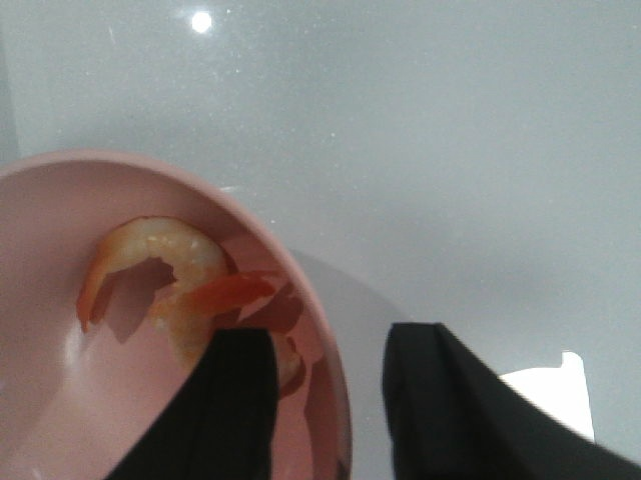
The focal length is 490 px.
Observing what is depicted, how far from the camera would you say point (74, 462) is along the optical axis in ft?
0.555

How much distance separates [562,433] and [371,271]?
102 mm

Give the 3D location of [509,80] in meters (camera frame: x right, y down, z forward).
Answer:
(0.063, -0.049, 0.164)

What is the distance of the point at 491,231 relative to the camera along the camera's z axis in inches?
6.48

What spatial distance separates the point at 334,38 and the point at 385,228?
0.227 feet

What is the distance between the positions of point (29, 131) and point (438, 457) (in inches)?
7.30

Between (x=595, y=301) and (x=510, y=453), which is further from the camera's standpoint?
(x=595, y=301)

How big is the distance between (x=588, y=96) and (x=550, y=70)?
15mm

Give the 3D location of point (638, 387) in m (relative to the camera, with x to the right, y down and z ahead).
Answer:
(0.101, 0.050, 0.156)

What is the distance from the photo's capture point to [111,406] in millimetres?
178

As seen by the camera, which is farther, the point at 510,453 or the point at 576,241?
the point at 576,241

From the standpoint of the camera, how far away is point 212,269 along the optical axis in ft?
0.503

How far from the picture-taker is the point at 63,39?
0.188 m

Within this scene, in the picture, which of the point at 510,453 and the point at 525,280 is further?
the point at 525,280

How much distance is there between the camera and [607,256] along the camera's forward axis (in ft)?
0.520

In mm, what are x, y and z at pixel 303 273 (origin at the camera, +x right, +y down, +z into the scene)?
(-5, 16, 173)

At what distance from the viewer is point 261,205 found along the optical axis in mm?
177

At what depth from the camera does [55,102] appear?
0.187m

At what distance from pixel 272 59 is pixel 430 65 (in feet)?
0.180

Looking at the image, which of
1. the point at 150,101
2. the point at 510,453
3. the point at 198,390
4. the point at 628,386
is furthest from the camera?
the point at 150,101

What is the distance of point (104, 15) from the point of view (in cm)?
18.5

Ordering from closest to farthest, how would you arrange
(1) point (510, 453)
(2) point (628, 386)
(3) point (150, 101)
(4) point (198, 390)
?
1. (1) point (510, 453)
2. (4) point (198, 390)
3. (2) point (628, 386)
4. (3) point (150, 101)

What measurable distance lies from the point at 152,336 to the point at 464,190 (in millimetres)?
119
